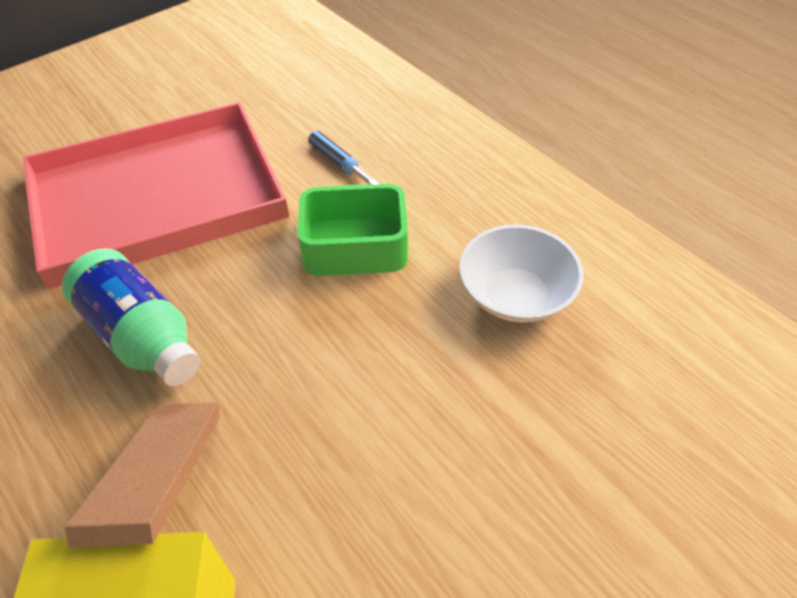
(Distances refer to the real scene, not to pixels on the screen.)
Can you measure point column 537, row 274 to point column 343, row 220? Roughly 18.3 cm
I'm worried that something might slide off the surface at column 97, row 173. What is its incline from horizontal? Roughly 0°
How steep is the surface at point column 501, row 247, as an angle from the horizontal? Roughly 56°
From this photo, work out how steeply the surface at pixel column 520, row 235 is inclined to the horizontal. Roughly 68°
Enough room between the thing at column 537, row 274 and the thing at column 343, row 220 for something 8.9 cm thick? No
